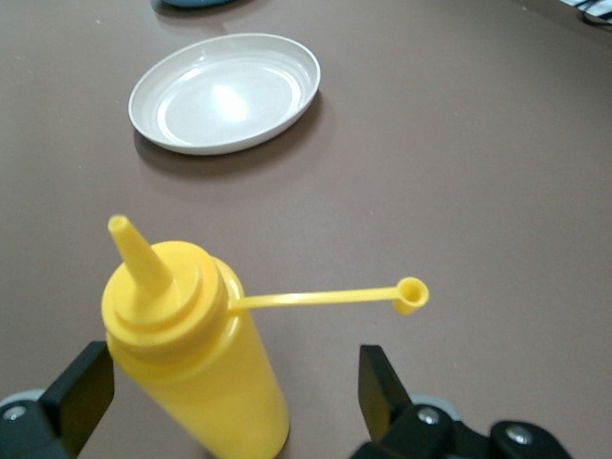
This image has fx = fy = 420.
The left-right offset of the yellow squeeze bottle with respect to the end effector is 0.011 metres left.
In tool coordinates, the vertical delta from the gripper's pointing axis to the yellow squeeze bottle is 0.021 metres up.
